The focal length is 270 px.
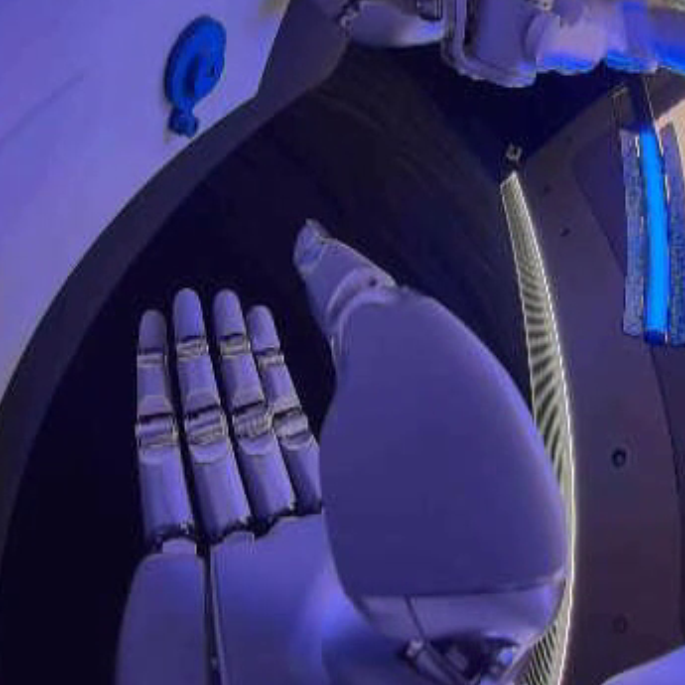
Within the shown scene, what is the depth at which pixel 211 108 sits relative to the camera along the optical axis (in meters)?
0.21

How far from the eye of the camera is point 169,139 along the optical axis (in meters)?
0.18

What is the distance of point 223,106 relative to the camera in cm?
22.9

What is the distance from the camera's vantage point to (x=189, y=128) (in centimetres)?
17.1

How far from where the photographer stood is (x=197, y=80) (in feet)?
0.47
